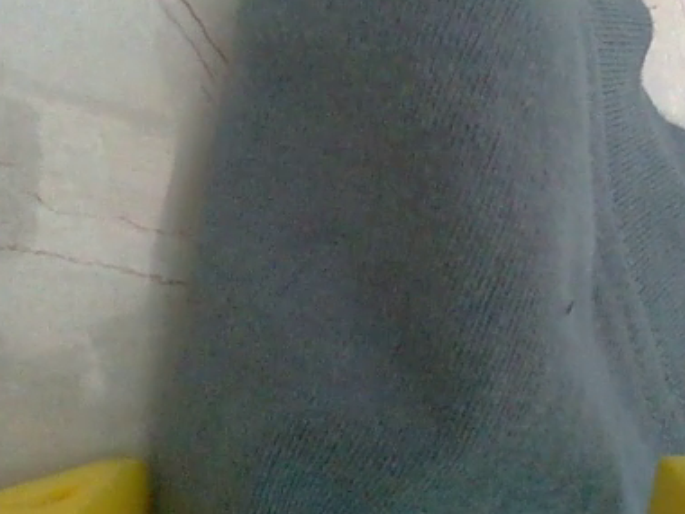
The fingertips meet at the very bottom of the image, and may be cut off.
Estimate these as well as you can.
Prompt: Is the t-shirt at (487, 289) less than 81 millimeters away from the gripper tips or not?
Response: yes

